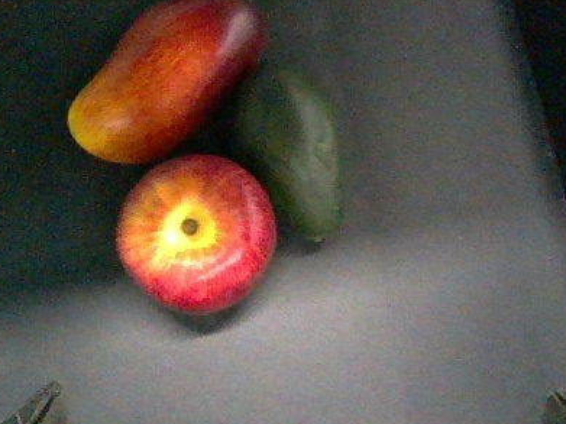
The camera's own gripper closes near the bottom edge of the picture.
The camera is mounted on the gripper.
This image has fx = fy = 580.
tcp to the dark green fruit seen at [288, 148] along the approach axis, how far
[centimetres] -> 19.7
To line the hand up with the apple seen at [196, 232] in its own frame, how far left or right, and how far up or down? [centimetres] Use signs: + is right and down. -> [-3.5, 4.0]
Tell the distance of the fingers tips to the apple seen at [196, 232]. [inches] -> 6.4
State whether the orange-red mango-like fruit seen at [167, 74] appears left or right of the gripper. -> left
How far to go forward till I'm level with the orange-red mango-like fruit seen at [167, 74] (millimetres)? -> 215
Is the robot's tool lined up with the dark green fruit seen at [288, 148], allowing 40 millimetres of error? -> yes
